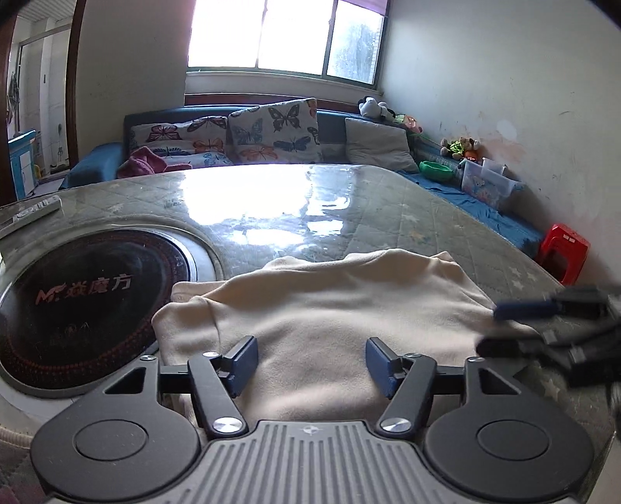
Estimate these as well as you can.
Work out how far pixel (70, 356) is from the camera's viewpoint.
About 15.1 centimetres.
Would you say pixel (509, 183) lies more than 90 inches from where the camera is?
No.
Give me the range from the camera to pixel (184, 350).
About 15.2 centimetres.
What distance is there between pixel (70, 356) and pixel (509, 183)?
About 211.2 centimetres.
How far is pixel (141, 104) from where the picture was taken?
About 138.2 centimetres.
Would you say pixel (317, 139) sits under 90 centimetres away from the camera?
No.
